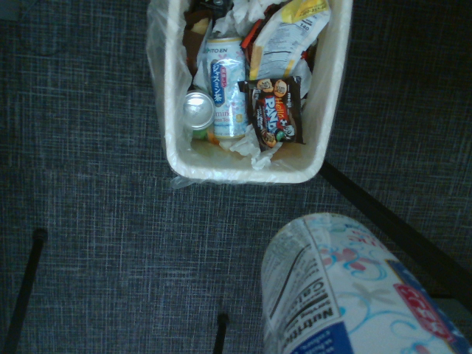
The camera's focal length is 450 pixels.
Query: What's the actual width across the dark candy wrapper in millimeters?
Result: 81 millimeters
Query: Depth to the pale drink can, please. [millimeters]
Result: 618 millimeters
